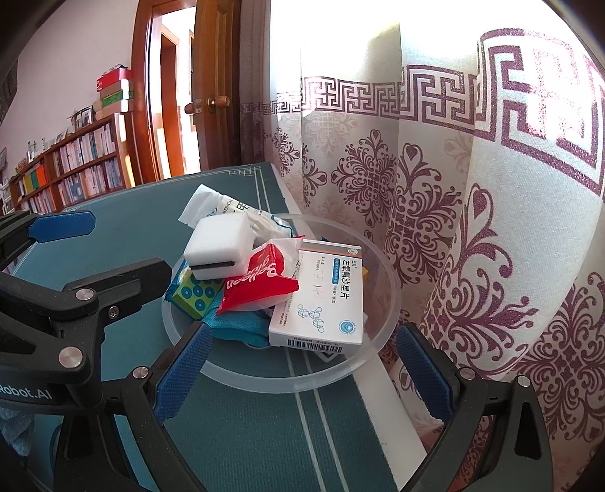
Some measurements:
[request] How far into the scene is the point at x=361, y=84, counting from the camera? Reply in plain English.
[reply] It's 248 mm away.
[request] how far apart the point at x=309, y=254 and the teal cloth at x=235, y=327
Reply in plain English.
[reply] My estimate is 88 mm.
[request] How far back from the teal cloth at x=235, y=327 is the point at x=359, y=180 along the optical axis? Reply in plain English.
[reply] 174 mm.
[request] What depth would a depth sensor at the camera report for the point at x=359, y=80? Reply in plain English.
[reply] About 245 mm.
[request] Estimate the distance from the camera to the point at x=195, y=300. Reply in plain English.
[reply] Depth: 169 mm.
[request] Looking at this photo, is the point at x=447, y=110 or the point at x=309, y=254 farther from where the picture was taken? Reply in plain English.
[reply] the point at x=309, y=254
